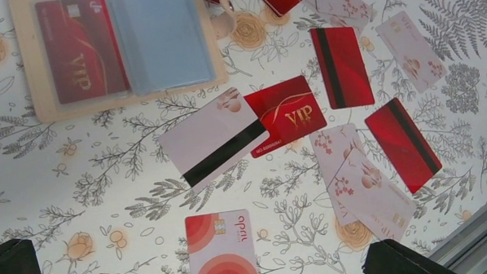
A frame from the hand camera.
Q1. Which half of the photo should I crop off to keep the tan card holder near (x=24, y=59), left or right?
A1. right

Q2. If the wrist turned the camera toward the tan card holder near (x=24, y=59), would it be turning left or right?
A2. left

